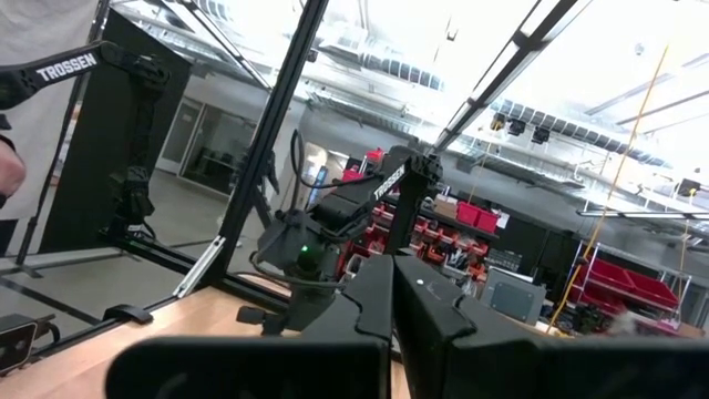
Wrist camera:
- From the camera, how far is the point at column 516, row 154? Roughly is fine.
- 423 centimeters.
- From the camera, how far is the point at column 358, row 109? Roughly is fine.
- 454 centimeters.
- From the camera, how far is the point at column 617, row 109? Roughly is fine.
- 340 centimeters.
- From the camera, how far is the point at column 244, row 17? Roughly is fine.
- 380 centimeters.
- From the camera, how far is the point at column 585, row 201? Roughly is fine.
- 423 centimeters.
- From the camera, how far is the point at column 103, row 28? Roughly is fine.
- 216 centimeters.
